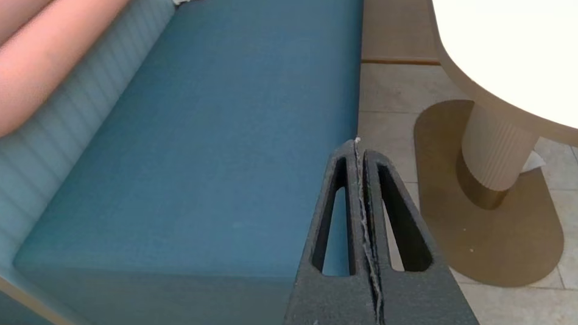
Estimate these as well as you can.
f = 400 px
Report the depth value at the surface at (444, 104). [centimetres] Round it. 148cm.
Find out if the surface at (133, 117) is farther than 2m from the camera No.
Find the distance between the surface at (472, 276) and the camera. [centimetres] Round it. 103cm.
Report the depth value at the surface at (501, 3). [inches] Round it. 18in.
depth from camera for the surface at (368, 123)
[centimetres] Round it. 148cm.
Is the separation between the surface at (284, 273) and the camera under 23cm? No.
